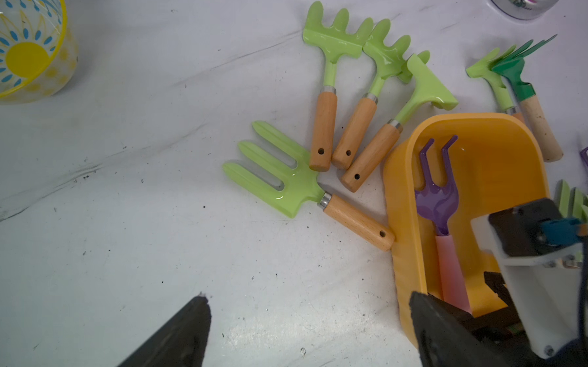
Work out how far the surface at (337, 70) is from the surface at (279, 273).
Options: 11 centimeters | 23 centimeters | 47 centimeters
=> 23 centimeters
how far away is the surface at (337, 70) from the camera in this shot
Options: 54 centimeters | 26 centimeters
=> 26 centimeters
Distance of the surface at (279, 273) from the lens?
Options: 23 centimeters | 15 centimeters | 10 centimeters | 36 centimeters
=> 23 centimeters
If I'm looking through this camera, how far away is the surface at (261, 254)?
Options: 23 centimeters | 6 centimeters | 12 centimeters
=> 23 centimeters
